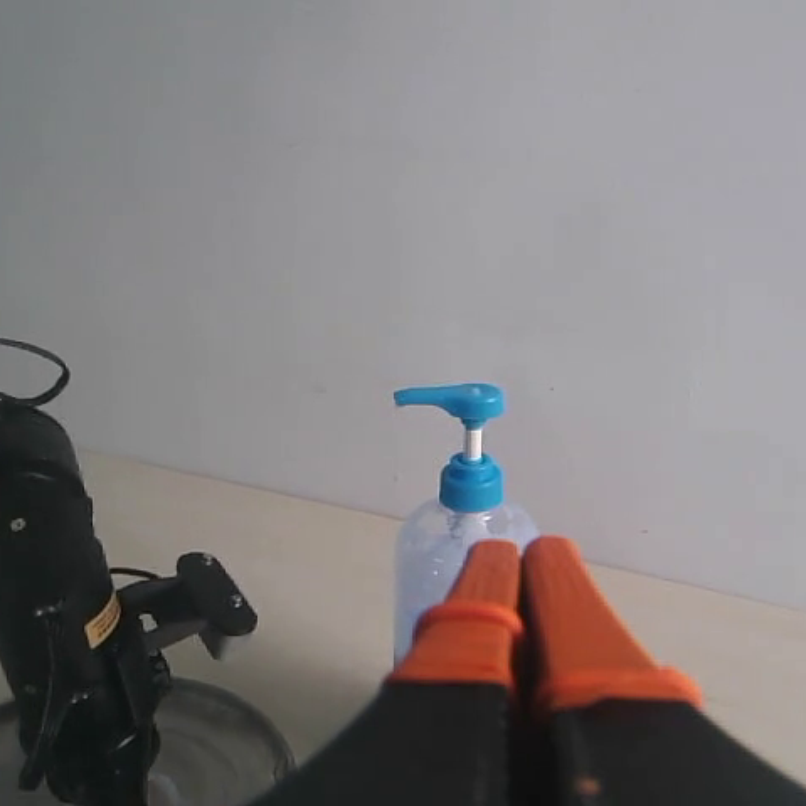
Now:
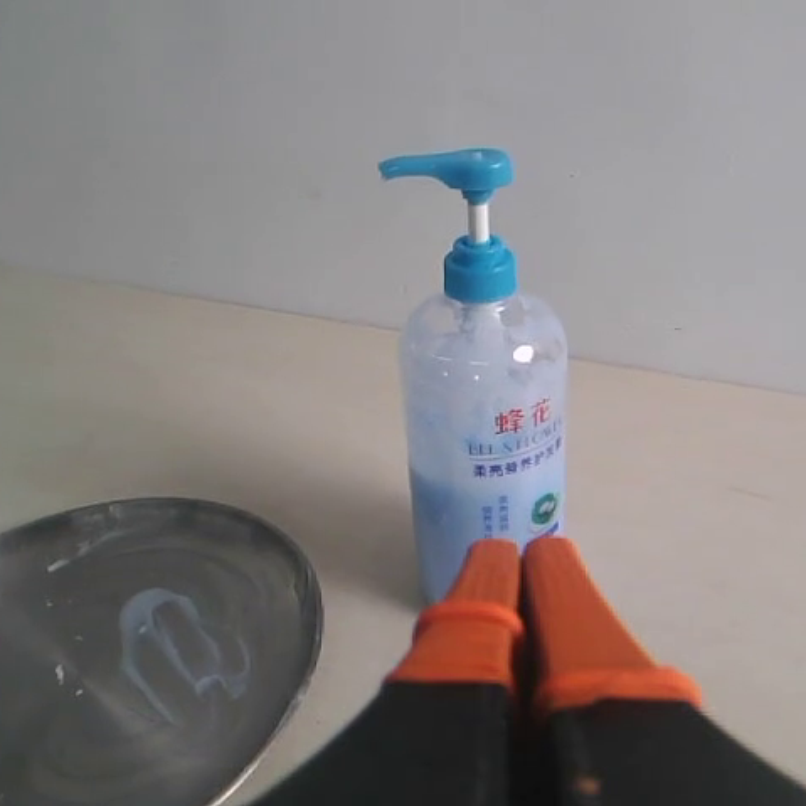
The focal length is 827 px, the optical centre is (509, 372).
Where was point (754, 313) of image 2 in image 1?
[715, 523]
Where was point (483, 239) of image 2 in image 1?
[476, 458]
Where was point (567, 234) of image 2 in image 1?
[548, 441]
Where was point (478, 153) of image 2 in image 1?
[476, 389]
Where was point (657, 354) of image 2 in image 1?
[626, 555]
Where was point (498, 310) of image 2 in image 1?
[485, 519]
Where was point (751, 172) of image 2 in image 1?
[709, 400]
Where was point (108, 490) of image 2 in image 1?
hidden
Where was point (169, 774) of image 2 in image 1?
out of view
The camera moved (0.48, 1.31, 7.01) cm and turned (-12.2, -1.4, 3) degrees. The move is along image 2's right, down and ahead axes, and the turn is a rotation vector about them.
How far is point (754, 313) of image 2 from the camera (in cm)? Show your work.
Match in image 1: (715, 523)
Lens distortion: small
Corrected for the turn = (715, 523) rotated by (12.2, 1.4, -3) degrees = (736, 334)
Disparity in y = 334 - 313 = 21 px
Pixels from centre = 334 - 372 = -38 px
Depth = (focal length × move down - pixels from centre × move ahead) / disparity = (827 × 1.31 - (-38) × 7.01) / 21 = (1083.37 - (-266.38)) / 21 = 1349.75 / 21 = 64.3 cm
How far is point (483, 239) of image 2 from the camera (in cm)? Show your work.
Match in image 1: (476, 458)
Lens distortion: small
Corrected for the turn = (476, 458) rotated by (12.2, 1.4, -3) degrees = (496, 282)
Disparity in y = 282 - 239 = 43 px
Pixels from centre = 282 - 372 = -90 px
Depth = (focal length × move down - pixels from centre × move ahead) / disparity = (827 × 1.31 - (-90) × 7.01) / 43 = (1083.37 - (-630.9)) / 43 = 1714.27 / 43 = 39.9 cm
